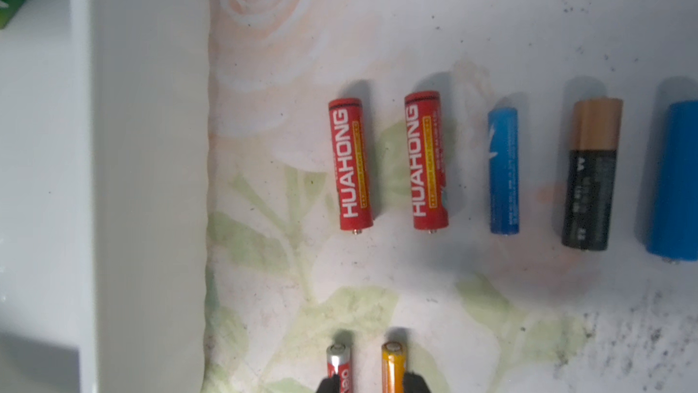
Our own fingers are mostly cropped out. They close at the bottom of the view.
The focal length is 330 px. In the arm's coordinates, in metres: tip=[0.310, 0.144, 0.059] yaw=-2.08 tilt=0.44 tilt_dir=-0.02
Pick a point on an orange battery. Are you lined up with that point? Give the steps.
Orange battery: pixel (393, 351)
Where the gripper would land: (385, 317)
Offset right in the image ~ 0.004 m
Offset up in the image ~ -0.010 m
Image right, in the arm's axes = (cos(yaw), sin(yaw)) = (cos(-2.08), sin(-2.08)) = (-0.487, -0.873)
Image up, in the arm's axes = (-sin(yaw), cos(yaw)) = (0.873, -0.487)
Move = offset right * image right + offset up * image up = 0.004 * (-0.487, -0.873) + (-0.010) * (0.873, -0.487) = (-0.011, 0.001) m
New position = tip + move = (0.310, 0.144) + (-0.011, 0.001) = (0.299, 0.145) m
Length of the move = sqrt((-0.011)**2 + 0.001**2) = 0.011 m
Lined up (within 0.02 m)? 0.011 < 0.02, so yes
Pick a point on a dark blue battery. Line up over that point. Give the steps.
Dark blue battery: pixel (503, 118)
Where the gripper would land: (385, 317)
Offset right in the image ~ 0.042 m
Offset up in the image ~ 0.076 m
Image right, in the arm's axes = (cos(yaw), sin(yaw)) = (cos(-2.08), sin(-2.08)) = (-0.487, -0.873)
Image up, in the arm's axes = (-sin(yaw), cos(yaw)) = (0.873, -0.487)
Move = offset right * image right + offset up * image up = 0.042 * (-0.487, -0.873) + 0.076 * (0.873, -0.487) = (0.046, -0.074) m
New position = tip + move = (0.310, 0.144) + (0.046, -0.074) = (0.356, 0.070) m
Length of the move = sqrt(0.046**2 + (-0.074)**2) = 0.087 m
Lined up to begin with (within 0.02 m)? 0.087 >= 0.02, so no
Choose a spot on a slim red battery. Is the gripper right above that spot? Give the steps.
Slim red battery: pixel (338, 353)
Where the gripper would land: (385, 317)
Offset right in the image ~ -0.019 m
Offset up in the image ~ -0.014 m
Image right, in the arm's axes = (cos(yaw), sin(yaw)) = (cos(-2.08), sin(-2.08)) = (-0.487, -0.873)
Image up, in the arm's axes = (-sin(yaw), cos(yaw)) = (0.873, -0.487)
Move = offset right * image right + offset up * image up = -0.019 * (-0.487, -0.873) + (-0.014) * (0.873, -0.487) = (-0.003, 0.023) m
New position = tip + move = (0.310, 0.144) + (-0.003, 0.023) = (0.307, 0.167) m
Length of the move = sqrt((-0.003)**2 + 0.023**2) = 0.023 m
Lined up (within 0.02 m)? 0.023 >= 0.02, so no
